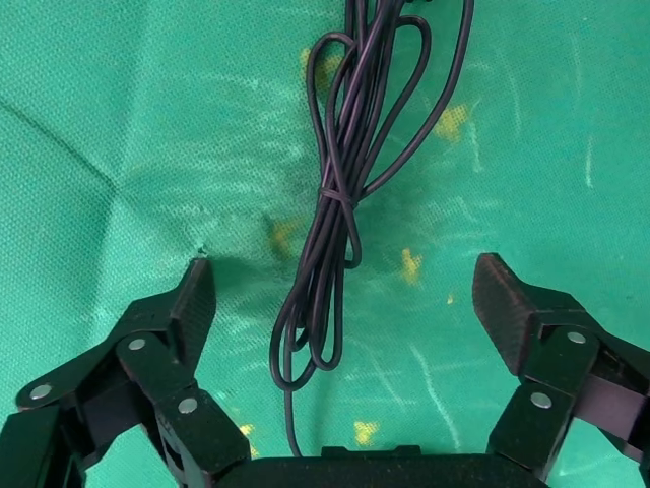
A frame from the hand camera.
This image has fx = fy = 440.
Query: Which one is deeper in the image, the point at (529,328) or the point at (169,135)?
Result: the point at (169,135)
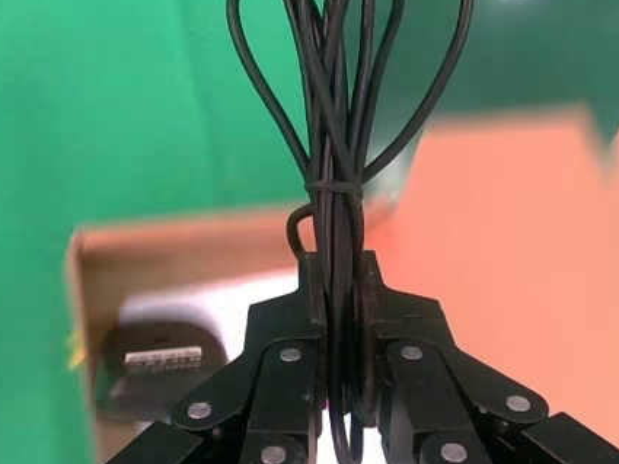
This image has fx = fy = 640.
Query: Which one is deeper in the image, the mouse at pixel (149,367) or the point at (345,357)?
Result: the mouse at pixel (149,367)
